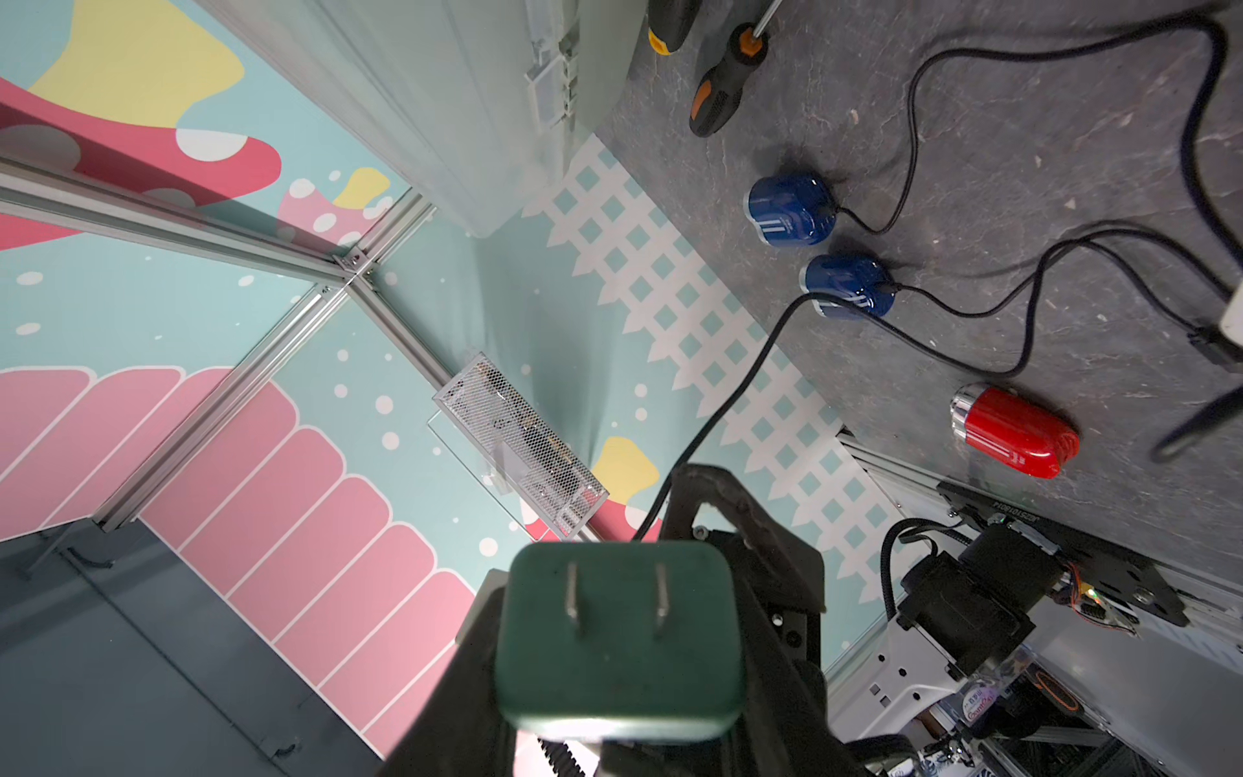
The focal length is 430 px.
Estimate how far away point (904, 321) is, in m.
0.360
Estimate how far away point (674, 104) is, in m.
0.405
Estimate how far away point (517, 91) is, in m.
0.267
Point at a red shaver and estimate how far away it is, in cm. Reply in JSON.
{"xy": [1003, 425], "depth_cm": 30.8}
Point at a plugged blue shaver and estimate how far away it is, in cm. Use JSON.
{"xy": [787, 206], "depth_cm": 32.4}
